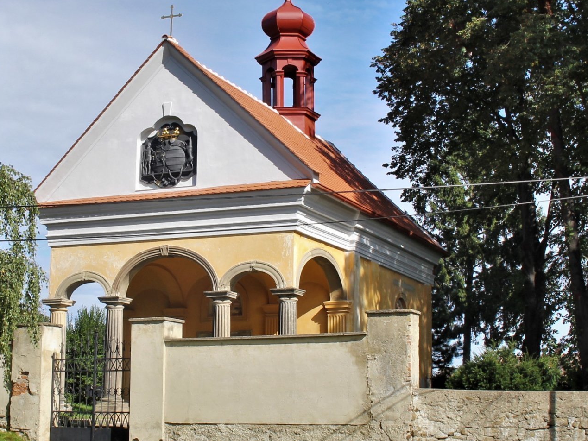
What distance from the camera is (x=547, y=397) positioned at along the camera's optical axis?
1493 cm

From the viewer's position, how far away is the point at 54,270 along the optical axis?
22197 millimetres

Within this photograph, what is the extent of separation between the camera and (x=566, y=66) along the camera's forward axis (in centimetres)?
1971

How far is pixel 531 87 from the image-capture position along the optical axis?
68.1 ft

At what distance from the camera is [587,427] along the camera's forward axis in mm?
14728

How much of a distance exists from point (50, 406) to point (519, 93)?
1184 centimetres

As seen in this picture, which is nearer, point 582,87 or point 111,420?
point 111,420

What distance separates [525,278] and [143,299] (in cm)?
961

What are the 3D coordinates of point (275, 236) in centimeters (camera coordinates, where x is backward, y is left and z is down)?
(-2077, 38, 32)

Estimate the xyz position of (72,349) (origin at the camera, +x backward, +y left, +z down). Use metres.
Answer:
(-18.78, 4.18, 2.42)

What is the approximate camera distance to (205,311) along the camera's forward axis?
81.9ft

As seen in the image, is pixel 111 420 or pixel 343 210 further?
pixel 343 210

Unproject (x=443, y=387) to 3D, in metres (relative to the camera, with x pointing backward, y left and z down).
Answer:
(-19.07, -2.83, 3.16)

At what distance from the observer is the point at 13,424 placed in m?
17.4

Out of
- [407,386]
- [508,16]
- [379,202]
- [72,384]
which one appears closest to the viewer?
[407,386]

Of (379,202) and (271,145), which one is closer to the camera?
(271,145)

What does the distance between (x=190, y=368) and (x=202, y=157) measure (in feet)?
20.3

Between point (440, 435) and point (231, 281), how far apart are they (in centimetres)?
711

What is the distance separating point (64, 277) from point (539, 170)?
12831 mm

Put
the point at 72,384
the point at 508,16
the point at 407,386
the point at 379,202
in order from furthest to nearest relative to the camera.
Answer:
the point at 379,202
the point at 508,16
the point at 72,384
the point at 407,386

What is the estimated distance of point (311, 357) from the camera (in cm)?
1615

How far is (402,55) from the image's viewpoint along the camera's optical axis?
24.3 meters

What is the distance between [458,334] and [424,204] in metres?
7.31
